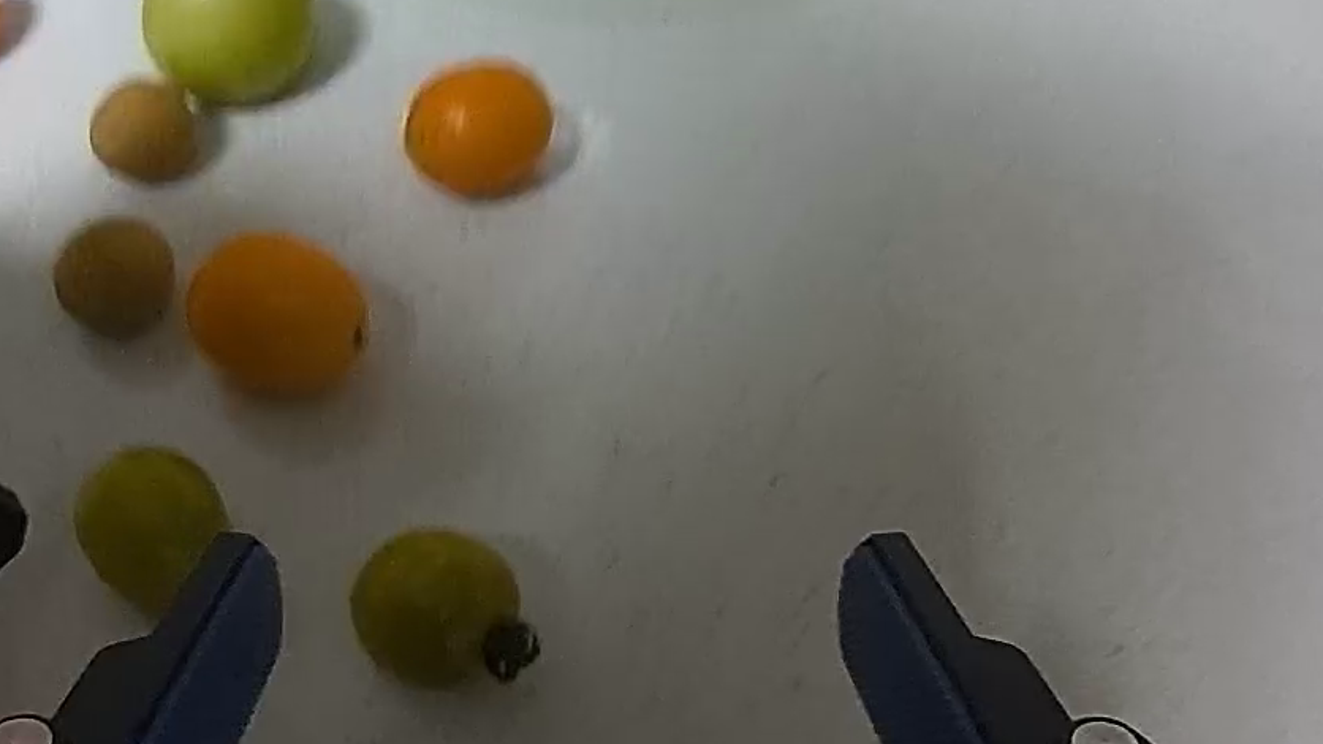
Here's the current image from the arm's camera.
Input: Trimming the image from the top edge downward, which of the green apple at pixel 225,2 or the orange at pixel 277,315 stays visible longer?
Output: the orange
Input: Suppose the orange at pixel 277,315 gets bumped leftward in the photo. Does that move it toward the centre?
Output: no
Input: Taking min over x of the image's centre point and the green apple at pixel 225,2, which would be picked, the object or the centre?
Output: the object
